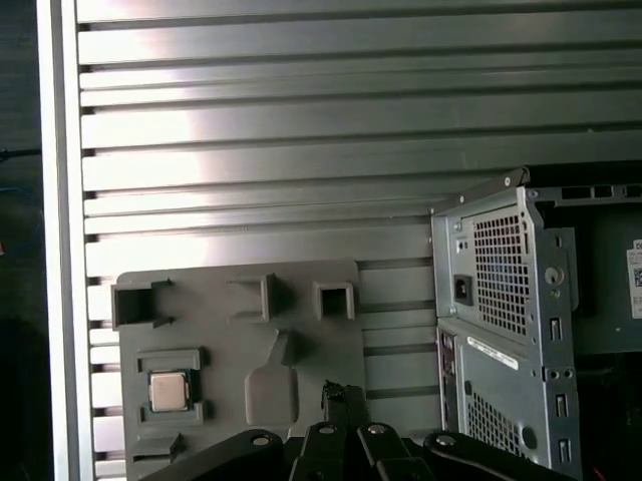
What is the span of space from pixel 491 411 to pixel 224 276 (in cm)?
23.9

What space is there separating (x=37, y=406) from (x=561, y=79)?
1.520 meters

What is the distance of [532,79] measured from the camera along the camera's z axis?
0.379 meters

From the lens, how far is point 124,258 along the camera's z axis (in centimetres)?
36.5

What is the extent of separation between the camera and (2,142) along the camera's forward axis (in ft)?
4.053

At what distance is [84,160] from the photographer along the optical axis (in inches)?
14.44

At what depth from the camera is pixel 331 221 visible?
0.371m

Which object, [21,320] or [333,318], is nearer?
[333,318]

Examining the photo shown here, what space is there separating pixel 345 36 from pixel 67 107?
0.271 m

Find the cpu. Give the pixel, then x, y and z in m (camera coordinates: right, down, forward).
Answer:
(169,392), at (-0.132, 0.127, 0.342)

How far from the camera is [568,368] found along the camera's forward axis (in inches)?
7.70

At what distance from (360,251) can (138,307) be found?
0.206m

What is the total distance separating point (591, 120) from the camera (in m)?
0.378

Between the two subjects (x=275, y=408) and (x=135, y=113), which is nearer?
(x=275, y=408)

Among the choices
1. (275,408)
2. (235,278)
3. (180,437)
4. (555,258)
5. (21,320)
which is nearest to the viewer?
(555,258)

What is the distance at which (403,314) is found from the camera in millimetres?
369

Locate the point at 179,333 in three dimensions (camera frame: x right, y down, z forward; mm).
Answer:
(-129, 79, 357)

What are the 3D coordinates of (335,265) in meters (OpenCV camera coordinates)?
(0.013, 0.018, 0.364)
